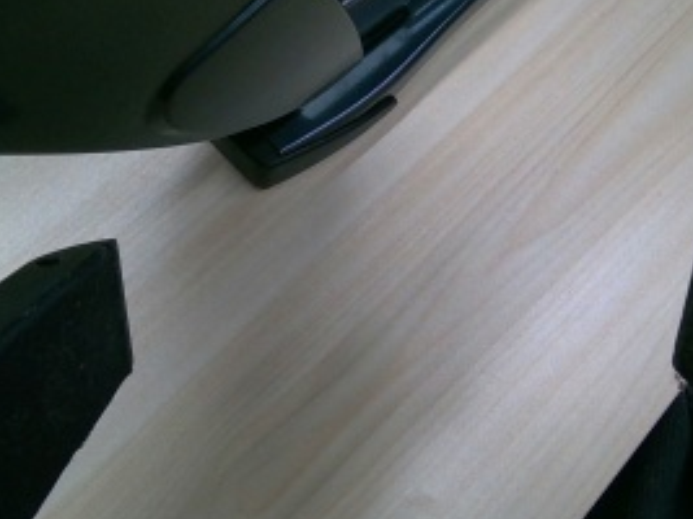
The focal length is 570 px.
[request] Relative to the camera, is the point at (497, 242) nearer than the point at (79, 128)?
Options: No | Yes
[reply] No
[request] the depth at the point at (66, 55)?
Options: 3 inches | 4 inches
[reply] 3 inches
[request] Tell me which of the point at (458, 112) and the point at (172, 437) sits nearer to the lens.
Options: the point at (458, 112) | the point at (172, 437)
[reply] the point at (172, 437)
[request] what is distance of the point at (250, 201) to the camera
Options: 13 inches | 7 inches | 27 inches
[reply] 7 inches
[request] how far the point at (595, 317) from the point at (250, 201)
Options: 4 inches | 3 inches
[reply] 4 inches
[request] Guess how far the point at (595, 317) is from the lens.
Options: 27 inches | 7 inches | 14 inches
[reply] 7 inches
